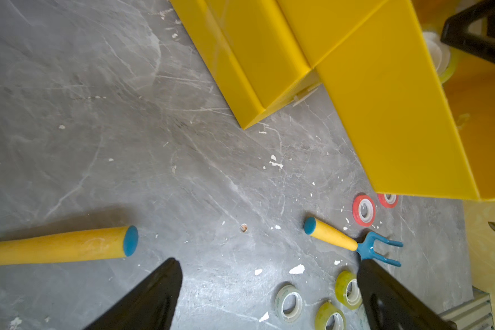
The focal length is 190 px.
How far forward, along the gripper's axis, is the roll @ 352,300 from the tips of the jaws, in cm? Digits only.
11.2
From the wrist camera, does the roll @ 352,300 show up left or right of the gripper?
right
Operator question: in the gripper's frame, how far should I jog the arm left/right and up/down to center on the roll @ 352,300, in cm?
right 13.6, down 23.0
